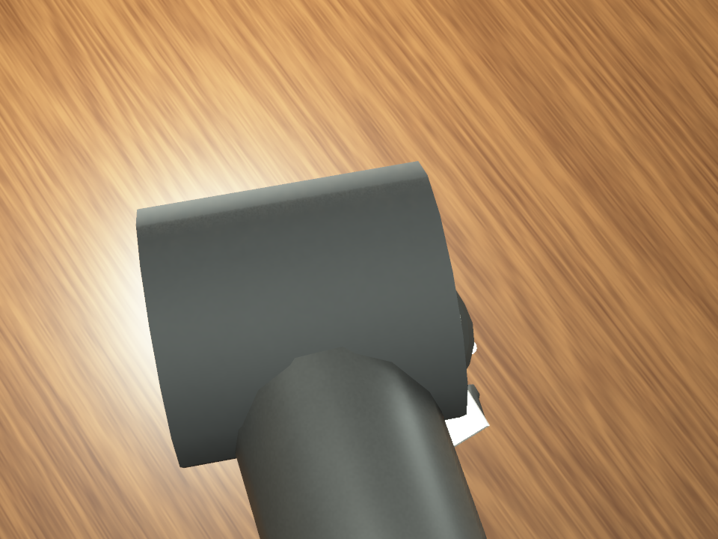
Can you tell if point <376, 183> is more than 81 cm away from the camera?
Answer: No.
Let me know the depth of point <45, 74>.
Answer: Around 99.6 cm.
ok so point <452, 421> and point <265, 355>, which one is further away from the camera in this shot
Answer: Point <452, 421>.
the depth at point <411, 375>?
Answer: Around 34.5 cm.
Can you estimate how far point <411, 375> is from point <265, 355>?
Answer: Around 3.3 cm.
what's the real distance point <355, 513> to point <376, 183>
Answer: Around 7.6 cm.
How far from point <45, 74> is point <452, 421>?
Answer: Around 54.6 cm.
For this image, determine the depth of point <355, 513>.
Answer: Around 32.3 cm.
